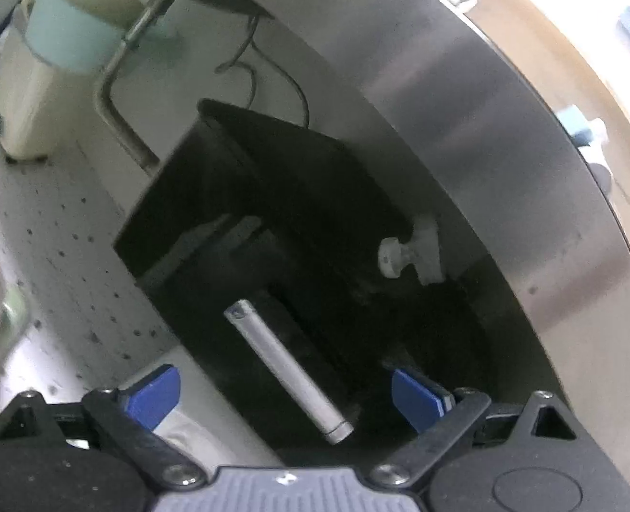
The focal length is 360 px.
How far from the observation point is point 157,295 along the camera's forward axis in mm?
352

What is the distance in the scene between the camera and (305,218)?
0.295m

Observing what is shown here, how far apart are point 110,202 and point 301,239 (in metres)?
0.901

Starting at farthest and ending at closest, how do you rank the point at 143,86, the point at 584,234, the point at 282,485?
the point at 143,86
the point at 584,234
the point at 282,485

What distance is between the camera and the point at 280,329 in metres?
0.293

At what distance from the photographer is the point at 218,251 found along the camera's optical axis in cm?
31.5

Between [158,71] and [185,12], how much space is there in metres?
0.177

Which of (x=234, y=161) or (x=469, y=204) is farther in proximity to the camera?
(x=234, y=161)

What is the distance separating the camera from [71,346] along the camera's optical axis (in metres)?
0.607

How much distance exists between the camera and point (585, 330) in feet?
0.516

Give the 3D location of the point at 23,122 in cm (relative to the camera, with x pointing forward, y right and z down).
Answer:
(62.3, -70.8, -35.7)

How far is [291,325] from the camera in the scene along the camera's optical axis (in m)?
0.301

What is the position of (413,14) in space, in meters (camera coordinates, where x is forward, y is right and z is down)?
(0.153, 0.054, -0.128)

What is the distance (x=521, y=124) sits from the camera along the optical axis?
14.9cm

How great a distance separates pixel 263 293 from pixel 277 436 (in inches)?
6.38

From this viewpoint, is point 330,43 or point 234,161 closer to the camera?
point 330,43

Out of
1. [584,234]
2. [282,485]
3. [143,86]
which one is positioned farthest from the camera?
[143,86]

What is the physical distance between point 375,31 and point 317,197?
7.69 inches

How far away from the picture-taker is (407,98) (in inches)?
6.64

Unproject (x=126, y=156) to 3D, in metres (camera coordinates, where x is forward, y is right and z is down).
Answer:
(0.908, -0.540, -0.302)

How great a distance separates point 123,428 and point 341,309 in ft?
0.766

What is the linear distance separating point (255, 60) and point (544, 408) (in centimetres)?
80.9

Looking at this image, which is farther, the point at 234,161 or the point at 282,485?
the point at 234,161
